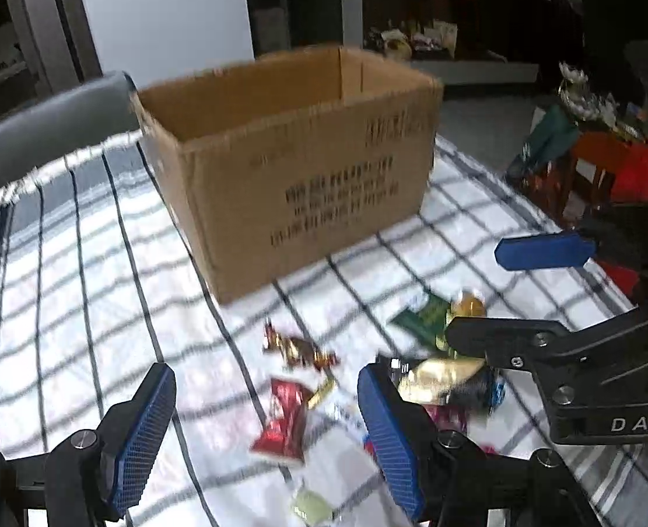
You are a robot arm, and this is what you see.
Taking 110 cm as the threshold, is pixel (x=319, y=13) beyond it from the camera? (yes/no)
yes

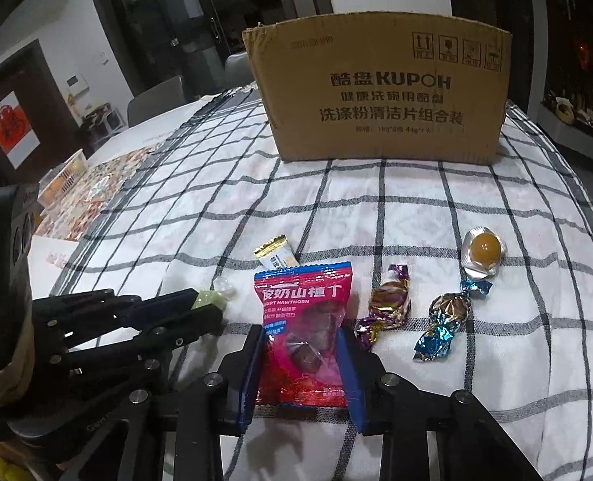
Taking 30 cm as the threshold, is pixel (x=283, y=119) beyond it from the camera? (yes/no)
no

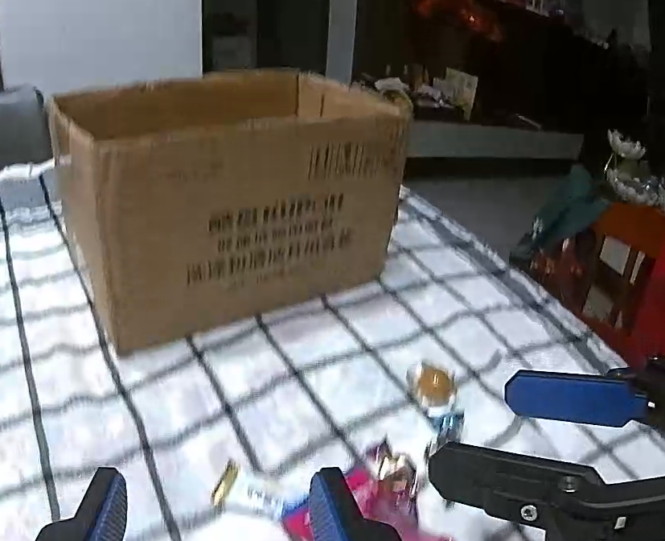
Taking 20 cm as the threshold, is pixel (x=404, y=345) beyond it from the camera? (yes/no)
yes

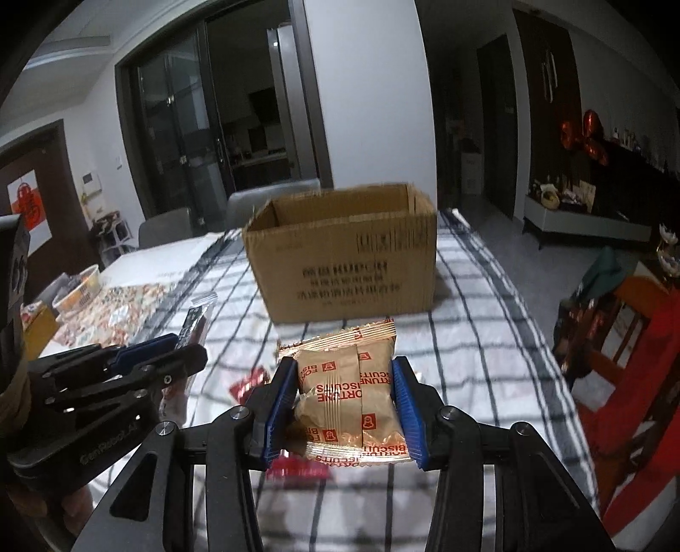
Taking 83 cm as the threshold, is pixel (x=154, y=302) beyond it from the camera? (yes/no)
no

